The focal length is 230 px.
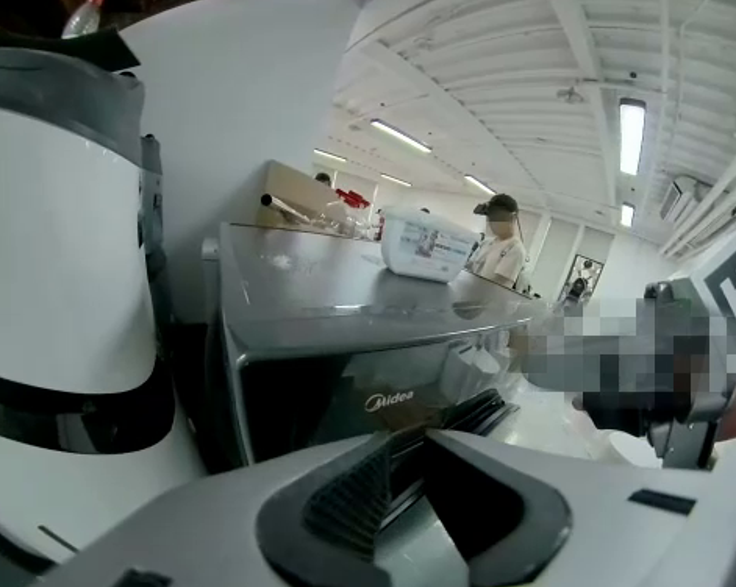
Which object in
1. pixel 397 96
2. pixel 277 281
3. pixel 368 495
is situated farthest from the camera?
pixel 397 96

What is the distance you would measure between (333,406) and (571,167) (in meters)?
4.300

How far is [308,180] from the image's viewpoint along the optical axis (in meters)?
1.403

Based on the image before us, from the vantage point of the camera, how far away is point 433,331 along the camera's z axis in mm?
182

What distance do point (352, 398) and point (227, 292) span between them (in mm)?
121

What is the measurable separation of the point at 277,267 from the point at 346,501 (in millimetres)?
235

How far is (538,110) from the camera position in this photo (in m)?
1.815

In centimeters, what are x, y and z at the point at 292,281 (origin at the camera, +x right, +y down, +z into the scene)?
(-7.2, -1.2, 22.4)

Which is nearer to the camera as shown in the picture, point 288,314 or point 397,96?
point 288,314

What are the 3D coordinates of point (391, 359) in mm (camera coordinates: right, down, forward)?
(16, 46, 157)

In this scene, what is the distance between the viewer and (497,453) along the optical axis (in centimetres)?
6.5

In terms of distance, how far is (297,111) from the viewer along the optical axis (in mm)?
1217

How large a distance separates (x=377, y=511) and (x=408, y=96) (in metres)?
3.649

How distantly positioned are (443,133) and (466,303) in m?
4.069

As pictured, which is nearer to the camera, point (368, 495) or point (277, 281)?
point (368, 495)

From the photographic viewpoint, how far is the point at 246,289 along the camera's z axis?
18.2cm

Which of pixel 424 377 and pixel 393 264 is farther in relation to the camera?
pixel 393 264

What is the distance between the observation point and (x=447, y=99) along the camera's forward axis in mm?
2333

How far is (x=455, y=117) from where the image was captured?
2.697m

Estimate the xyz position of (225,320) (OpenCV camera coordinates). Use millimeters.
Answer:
(-90, 16, 139)

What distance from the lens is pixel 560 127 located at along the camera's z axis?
1879 mm

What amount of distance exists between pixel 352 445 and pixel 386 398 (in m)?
0.082

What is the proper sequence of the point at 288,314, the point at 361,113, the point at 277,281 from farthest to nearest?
1. the point at 361,113
2. the point at 277,281
3. the point at 288,314
